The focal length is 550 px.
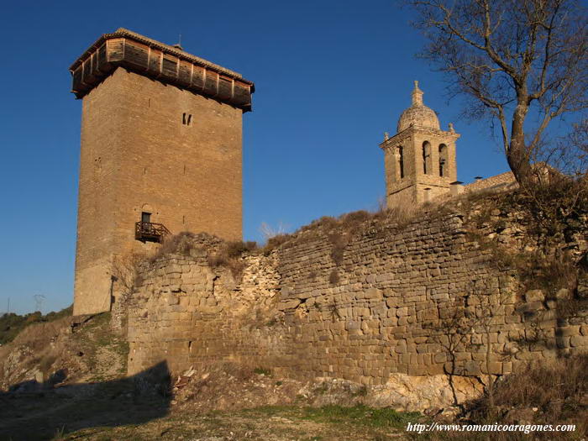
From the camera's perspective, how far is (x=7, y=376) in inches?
696

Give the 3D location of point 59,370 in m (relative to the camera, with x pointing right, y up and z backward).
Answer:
(-6.58, -4.19, -15.47)

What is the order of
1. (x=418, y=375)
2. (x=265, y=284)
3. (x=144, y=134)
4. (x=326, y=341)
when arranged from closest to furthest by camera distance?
(x=418, y=375) < (x=326, y=341) < (x=265, y=284) < (x=144, y=134)

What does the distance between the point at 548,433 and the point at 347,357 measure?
478cm

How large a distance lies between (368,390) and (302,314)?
2.54m

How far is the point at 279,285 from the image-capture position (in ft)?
41.4

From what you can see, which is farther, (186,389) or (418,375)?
(186,389)

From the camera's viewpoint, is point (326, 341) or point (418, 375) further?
point (326, 341)

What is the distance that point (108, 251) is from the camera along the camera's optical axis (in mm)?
23812

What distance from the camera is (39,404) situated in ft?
39.4

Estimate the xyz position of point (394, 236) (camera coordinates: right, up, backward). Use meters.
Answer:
(1.80, -0.29, -9.90)

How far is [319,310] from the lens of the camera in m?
11.2

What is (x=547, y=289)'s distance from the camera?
7633 millimetres

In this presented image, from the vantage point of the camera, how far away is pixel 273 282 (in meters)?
12.8

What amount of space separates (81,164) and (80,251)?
4.44 m

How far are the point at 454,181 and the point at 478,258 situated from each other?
3077 centimetres

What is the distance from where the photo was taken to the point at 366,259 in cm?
1036

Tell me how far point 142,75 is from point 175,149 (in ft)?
12.3

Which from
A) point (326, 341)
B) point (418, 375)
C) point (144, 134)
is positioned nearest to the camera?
point (418, 375)

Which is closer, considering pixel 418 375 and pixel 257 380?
pixel 418 375

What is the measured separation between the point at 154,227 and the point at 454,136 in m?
23.0

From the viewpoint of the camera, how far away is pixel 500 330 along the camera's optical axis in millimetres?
7930

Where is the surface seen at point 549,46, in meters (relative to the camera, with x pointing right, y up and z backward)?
(4.86, 3.30, -10.49)
